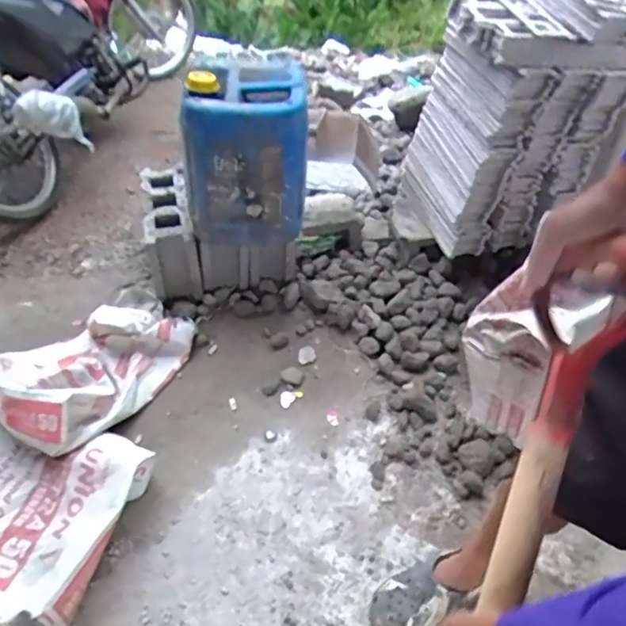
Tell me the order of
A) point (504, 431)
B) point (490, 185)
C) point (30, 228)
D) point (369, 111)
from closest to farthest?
point (504, 431)
point (490, 185)
point (30, 228)
point (369, 111)

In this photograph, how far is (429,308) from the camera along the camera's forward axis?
1636 millimetres

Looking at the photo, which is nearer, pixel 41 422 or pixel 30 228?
pixel 41 422

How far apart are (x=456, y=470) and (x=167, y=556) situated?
61.8cm

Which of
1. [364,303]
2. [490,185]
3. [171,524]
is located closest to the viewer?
[171,524]

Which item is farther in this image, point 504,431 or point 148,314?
point 148,314

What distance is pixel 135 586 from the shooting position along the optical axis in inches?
44.17

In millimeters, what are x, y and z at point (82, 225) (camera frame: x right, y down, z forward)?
(-823, -313, 2151)

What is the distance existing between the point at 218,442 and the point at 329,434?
0.827 ft

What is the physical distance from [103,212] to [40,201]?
240mm

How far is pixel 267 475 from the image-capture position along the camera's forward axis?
51.29 inches

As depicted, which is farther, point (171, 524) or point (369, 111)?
point (369, 111)

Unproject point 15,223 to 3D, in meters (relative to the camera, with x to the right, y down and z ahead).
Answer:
(-1.070, -0.323, 2.164)

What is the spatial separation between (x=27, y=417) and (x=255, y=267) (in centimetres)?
71.9

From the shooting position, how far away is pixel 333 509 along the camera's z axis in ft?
4.092

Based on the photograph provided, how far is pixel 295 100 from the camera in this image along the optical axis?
131.9cm

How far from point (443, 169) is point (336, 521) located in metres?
0.944

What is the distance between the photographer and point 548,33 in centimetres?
131.3

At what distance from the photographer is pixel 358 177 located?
6.915 feet

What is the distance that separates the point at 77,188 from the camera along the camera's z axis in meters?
2.347

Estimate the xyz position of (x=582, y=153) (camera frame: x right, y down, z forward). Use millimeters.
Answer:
(671, -398, 1501)

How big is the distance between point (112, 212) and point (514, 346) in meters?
1.588

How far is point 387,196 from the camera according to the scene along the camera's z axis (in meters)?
2.100
